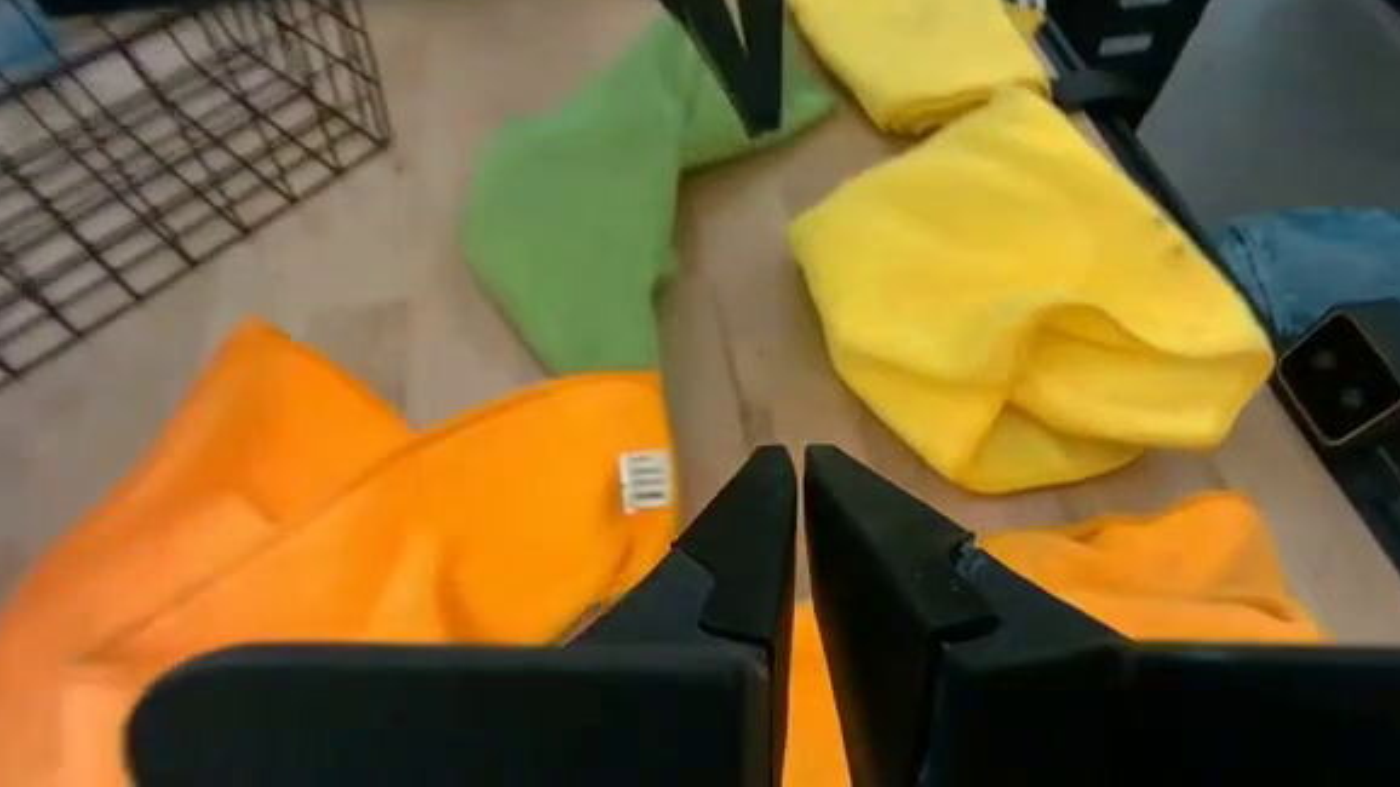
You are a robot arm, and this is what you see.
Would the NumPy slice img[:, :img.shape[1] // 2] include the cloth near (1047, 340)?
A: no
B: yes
A

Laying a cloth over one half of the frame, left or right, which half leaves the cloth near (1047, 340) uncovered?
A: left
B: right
A

